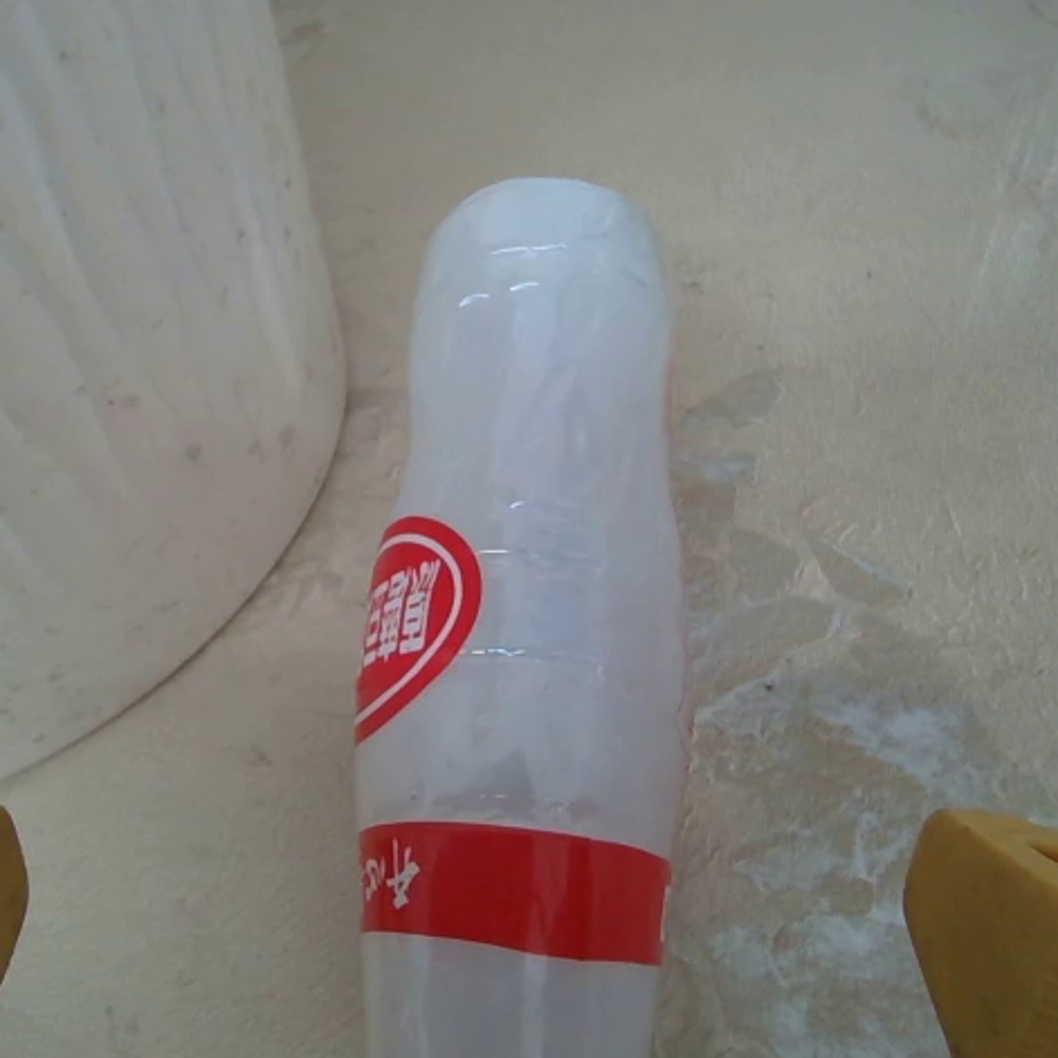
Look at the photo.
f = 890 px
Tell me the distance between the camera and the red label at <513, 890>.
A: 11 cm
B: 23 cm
A

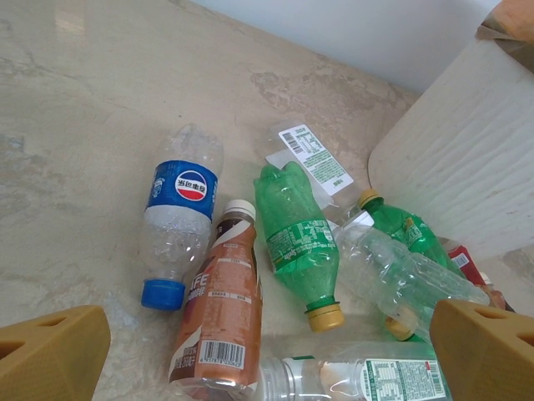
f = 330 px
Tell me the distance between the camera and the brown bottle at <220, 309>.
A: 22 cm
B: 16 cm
A

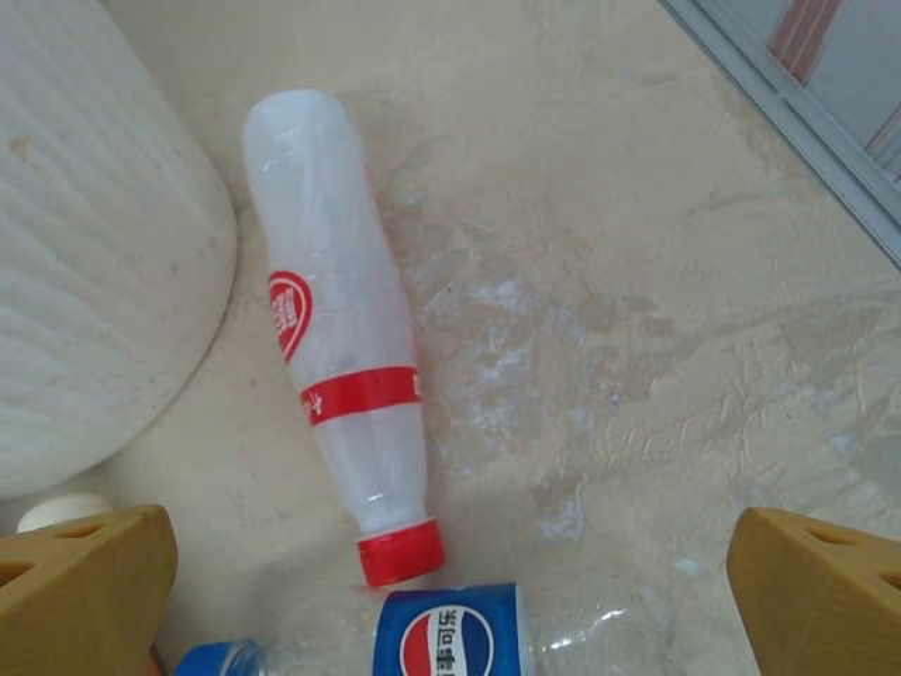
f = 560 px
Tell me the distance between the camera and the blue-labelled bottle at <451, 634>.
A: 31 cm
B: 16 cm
B

